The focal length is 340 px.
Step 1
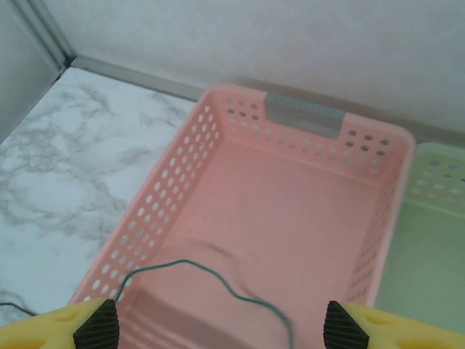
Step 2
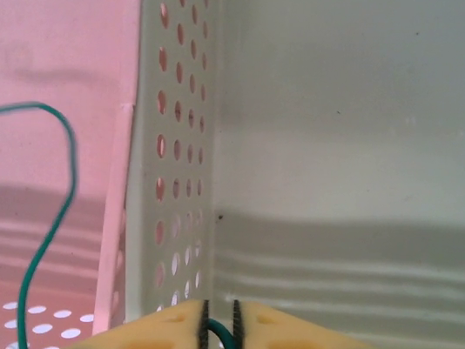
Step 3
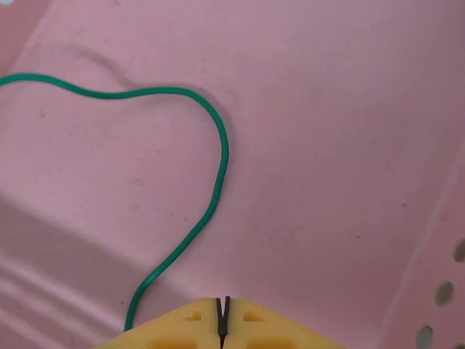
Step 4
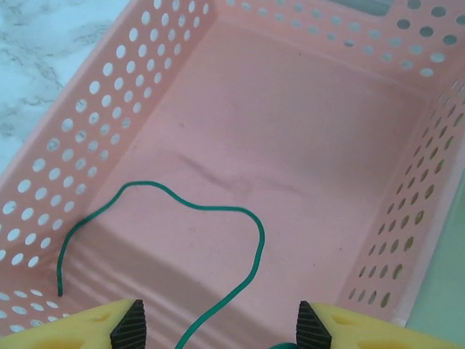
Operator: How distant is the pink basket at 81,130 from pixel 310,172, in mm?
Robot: 161 millimetres
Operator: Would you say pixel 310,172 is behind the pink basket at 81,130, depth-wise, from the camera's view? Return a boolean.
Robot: True
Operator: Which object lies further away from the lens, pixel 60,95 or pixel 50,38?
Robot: Pixel 50,38
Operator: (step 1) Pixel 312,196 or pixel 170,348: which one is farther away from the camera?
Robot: Pixel 312,196
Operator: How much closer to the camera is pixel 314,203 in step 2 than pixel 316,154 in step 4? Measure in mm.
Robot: 86 millimetres
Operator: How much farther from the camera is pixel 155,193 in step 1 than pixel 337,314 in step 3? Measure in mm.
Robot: 204 millimetres
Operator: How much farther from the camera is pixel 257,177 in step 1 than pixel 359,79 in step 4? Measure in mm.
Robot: 120 millimetres
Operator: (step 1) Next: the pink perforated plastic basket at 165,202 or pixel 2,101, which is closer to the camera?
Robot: The pink perforated plastic basket at 165,202
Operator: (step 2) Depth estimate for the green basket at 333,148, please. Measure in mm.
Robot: 172 millimetres
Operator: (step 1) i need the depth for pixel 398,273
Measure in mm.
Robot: 326 millimetres
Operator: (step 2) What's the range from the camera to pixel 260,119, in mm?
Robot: 177 millimetres
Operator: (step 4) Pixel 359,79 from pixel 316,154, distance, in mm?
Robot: 73 millimetres
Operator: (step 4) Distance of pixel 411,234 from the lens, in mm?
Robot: 174 millimetres
